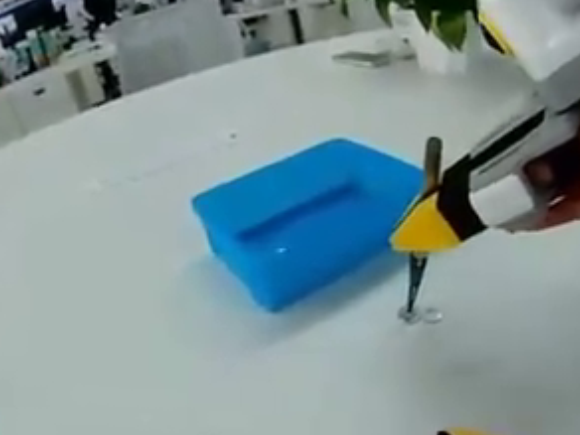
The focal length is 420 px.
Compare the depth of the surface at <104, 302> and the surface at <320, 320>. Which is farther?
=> The surface at <104, 302>
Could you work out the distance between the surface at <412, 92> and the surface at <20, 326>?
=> ~66.4 cm
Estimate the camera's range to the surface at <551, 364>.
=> ~22.6 cm
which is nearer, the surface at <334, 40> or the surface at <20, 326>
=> The surface at <20, 326>
